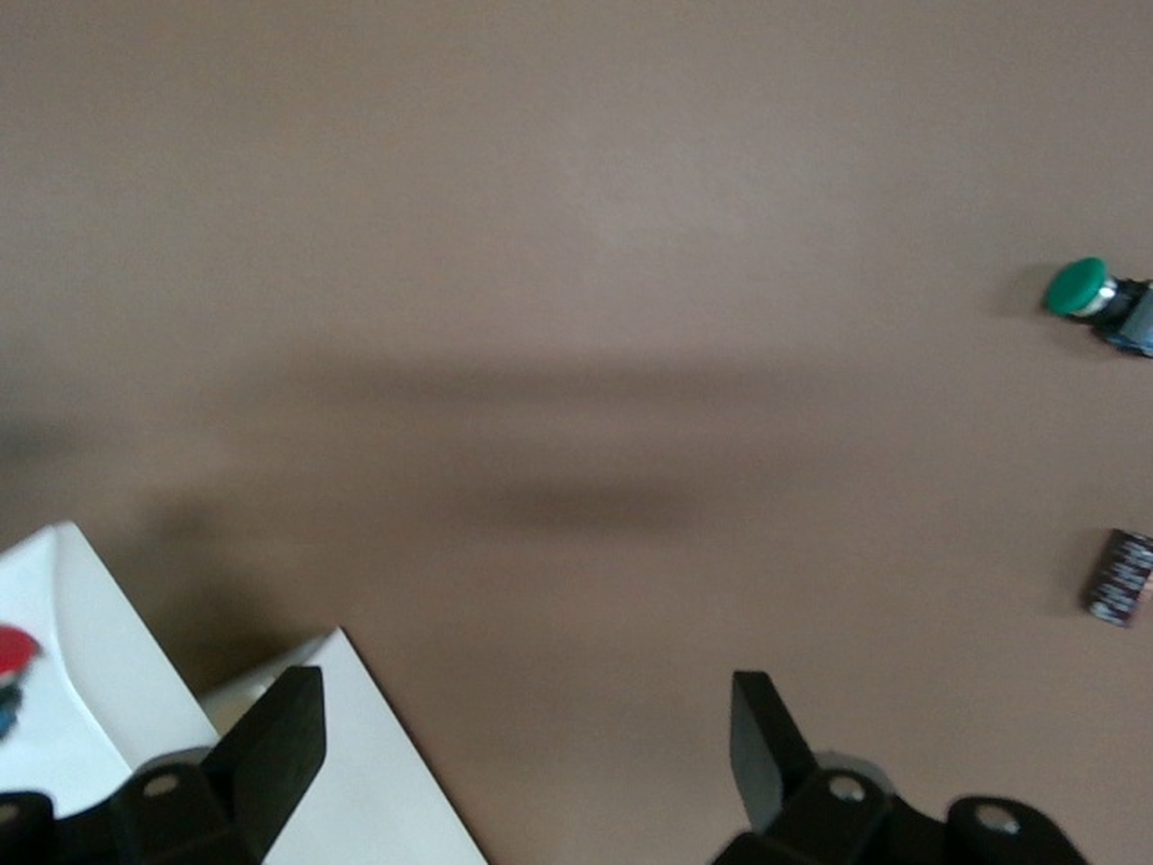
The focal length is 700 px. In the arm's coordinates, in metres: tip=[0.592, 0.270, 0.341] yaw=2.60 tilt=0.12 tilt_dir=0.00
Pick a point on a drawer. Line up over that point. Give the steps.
Drawer: pixel (107, 703)
Spot straight below the gripper: (612, 431)
Gap right in the picture ≈ -0.273 m
Gap up in the picture ≈ -0.124 m
Picture right, in the arm's axes = (cos(yaw), sin(yaw)) = (cos(2.60), sin(2.60)) = (-0.857, 0.516)
Picture up, in the arm's axes = (-sin(yaw), cos(yaw)) = (-0.516, -0.857)
Move = gap right × picture right + gap up × picture up = -0.273 × (-0.857, 0.516) + (-0.124) × (-0.516, -0.857) = (0.298, -0.035) m
Goal = tip + move = (0.592, 0.270) + (0.298, -0.035) = (0.890, 0.235) m
Length of the move = √(0.298² + (-0.035)²) = 0.300 m
Lined up already (within 0.02 m)? 0.300 ≥ 0.02, so no
